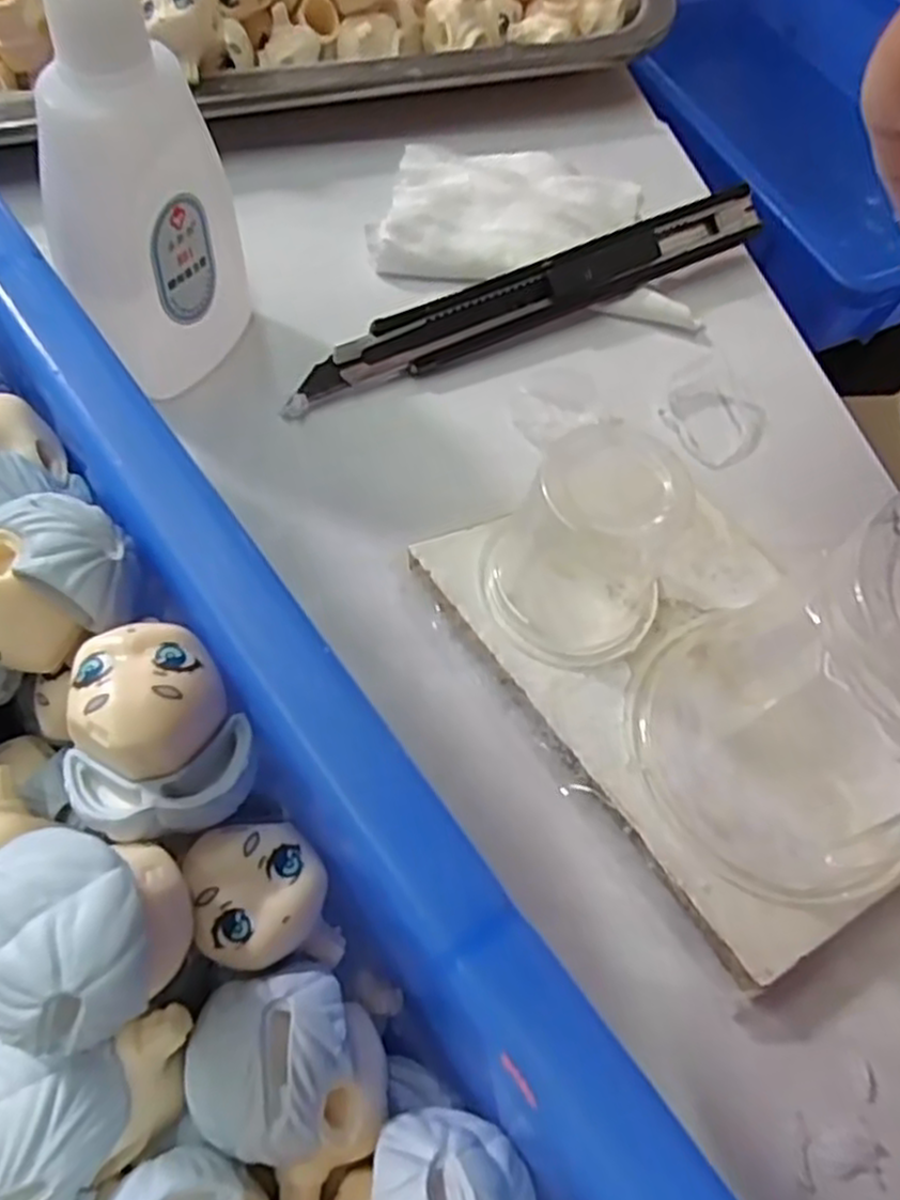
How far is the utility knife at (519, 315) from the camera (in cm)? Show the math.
Opposite edges: (298, 387), (758, 214)
True size parallel to the image plane ~ 13.2 cm
Size in the image = sqrt((758 - 298)**2 + (387 - 214)**2) = 491 px
Focal length ~ 780 px
Distance = focal length * true size / size in the image = 780 * 13.2 / 491 = 21.0 cm
